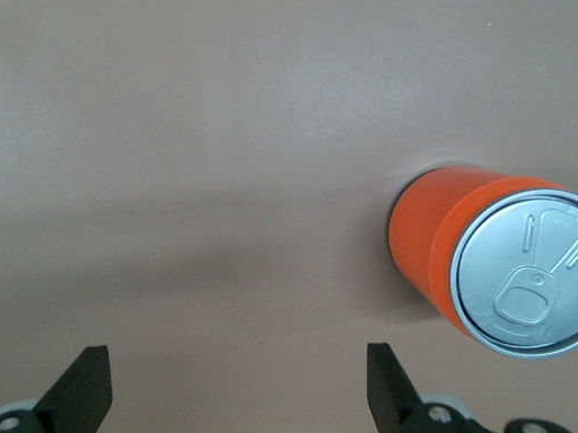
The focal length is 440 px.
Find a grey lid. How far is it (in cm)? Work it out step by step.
Pixel: (537, 268)
Edges: (538, 191), (538, 356)
Apparent span = 356 - 191 = 165 px
True span ≈ 16.1 cm
Distance from the camera = focal length * true span / apparent span = 440 * 16.1 / 165 = 42.9 cm
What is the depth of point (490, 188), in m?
0.428
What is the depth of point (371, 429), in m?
0.657
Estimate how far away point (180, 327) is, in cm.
64.1
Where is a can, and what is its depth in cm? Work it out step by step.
Pixel: (517, 258)
Edges: (466, 333), (546, 180)
Apparent span = sqrt((546 - 466)^2 + (333 - 180)^2) = 173 px
True span ≈ 16.4 cm
Distance from the camera = focal length * true span / apparent span = 440 * 16.4 / 173 = 41.7 cm
